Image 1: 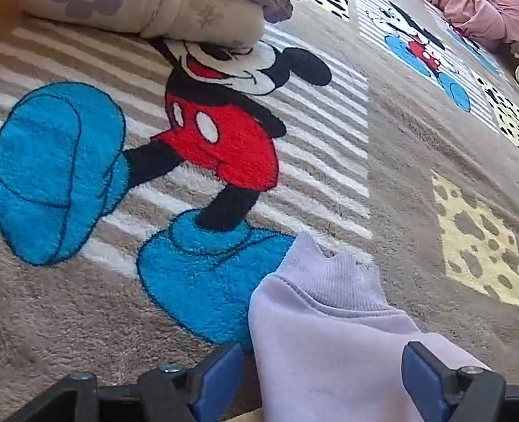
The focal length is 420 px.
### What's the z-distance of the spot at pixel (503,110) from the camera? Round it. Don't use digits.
Seventy-four centimetres

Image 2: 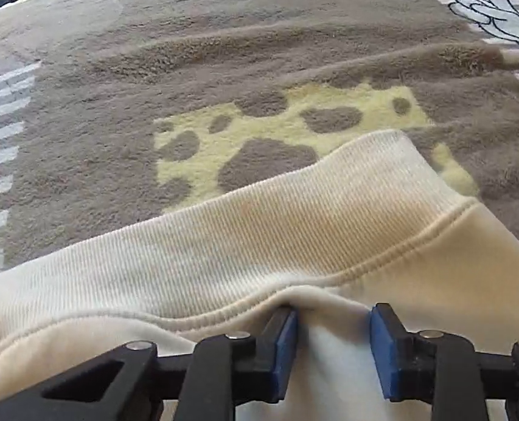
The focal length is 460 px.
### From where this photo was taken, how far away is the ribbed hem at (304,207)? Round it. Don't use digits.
Seventeen centimetres

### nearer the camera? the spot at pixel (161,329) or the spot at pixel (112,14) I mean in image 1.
The spot at pixel (161,329)

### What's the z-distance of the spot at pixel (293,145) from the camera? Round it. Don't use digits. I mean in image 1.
Thirty-one centimetres

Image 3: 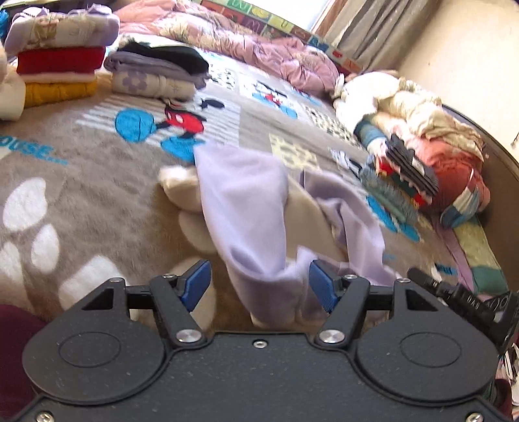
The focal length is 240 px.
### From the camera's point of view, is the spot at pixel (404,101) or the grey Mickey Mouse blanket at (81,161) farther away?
The spot at pixel (404,101)

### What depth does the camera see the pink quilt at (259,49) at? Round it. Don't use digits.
One hundred thirty-four centimetres

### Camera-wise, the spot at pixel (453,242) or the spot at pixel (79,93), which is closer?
The spot at pixel (79,93)

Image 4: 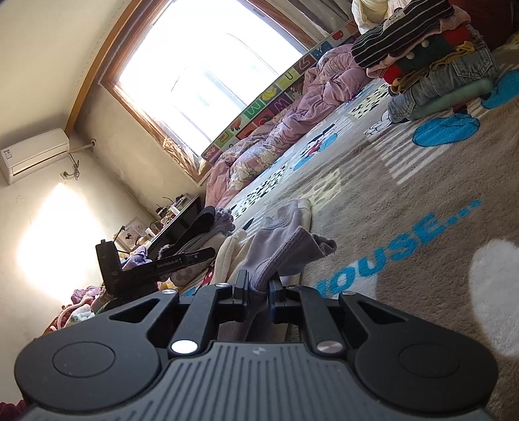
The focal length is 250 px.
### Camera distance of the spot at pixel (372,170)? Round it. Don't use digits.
Thirty-four centimetres

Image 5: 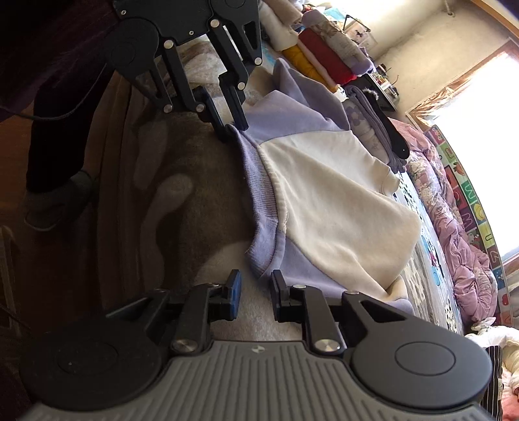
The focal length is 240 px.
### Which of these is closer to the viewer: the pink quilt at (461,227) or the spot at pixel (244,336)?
The spot at pixel (244,336)

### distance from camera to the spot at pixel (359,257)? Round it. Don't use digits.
Twenty-six centimetres

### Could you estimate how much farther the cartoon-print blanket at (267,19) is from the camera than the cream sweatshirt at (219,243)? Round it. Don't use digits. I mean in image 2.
Fourteen centimetres

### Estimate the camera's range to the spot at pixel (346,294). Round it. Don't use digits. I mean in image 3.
Eight centimetres

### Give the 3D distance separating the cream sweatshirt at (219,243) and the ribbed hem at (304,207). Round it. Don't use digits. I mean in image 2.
Three centimetres

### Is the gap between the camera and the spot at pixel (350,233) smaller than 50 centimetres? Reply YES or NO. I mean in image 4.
YES

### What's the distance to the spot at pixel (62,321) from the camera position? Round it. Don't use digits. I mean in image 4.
Ninety-six centimetres

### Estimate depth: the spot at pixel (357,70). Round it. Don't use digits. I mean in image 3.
One hundred seventy-one centimetres

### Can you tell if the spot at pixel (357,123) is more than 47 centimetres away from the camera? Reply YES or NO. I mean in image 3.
YES

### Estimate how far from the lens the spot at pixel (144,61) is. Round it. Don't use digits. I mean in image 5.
Fourteen centimetres

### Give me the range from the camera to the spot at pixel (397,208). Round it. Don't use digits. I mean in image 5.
Thirty-one centimetres

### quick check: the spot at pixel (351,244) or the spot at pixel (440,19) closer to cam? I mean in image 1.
The spot at pixel (351,244)

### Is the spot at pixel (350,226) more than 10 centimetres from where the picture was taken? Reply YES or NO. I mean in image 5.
YES

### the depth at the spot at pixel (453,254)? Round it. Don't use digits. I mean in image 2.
Fifteen centimetres

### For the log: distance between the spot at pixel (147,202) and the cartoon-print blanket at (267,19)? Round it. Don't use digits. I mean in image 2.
Seventeen centimetres

